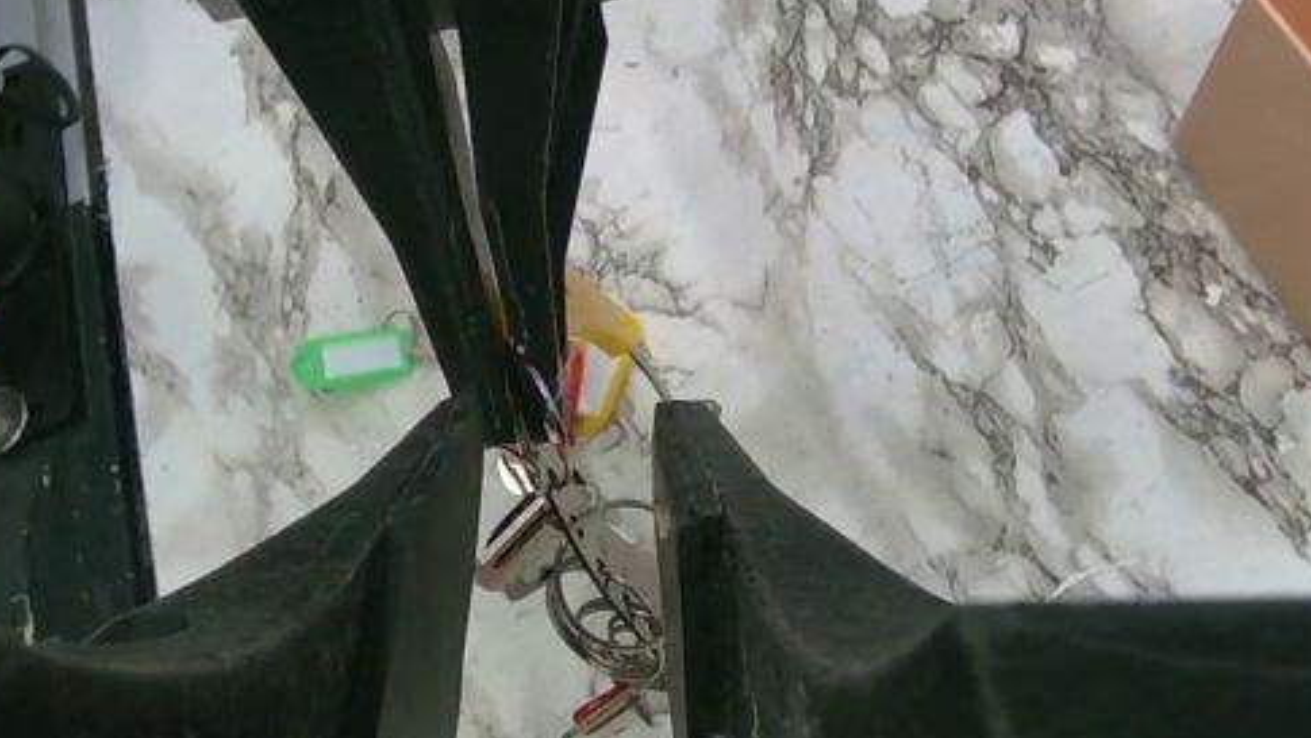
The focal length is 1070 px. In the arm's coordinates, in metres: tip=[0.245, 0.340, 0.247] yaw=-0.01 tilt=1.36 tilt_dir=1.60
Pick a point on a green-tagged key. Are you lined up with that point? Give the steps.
Green-tagged key: at (374, 355)
Where the gripper would land if it went straight down: (705, 656)
Offset right in the image: about -0.122 m
Offset up in the image: about 0.116 m
Image right, in the arm's axes = (cos(yaw), sin(yaw)) = (cos(-0.01), sin(-0.01)) = (1.000, -0.010)
Image up, in the arm's axes = (-sin(yaw), cos(yaw)) = (0.010, 1.000)
Move = offset right * image right + offset up * image up = -0.122 * (1.000, -0.010) + 0.116 * (0.010, 1.000) = (-0.121, 0.117) m
Goal = tip + move = (0.245, 0.340) + (-0.121, 0.117) = (0.124, 0.457) m
Length of the move = sqrt((-0.121)^2 + 0.117^2) = 0.168 m
Lined up (within 0.02 m)? 0.168 >= 0.02, so no
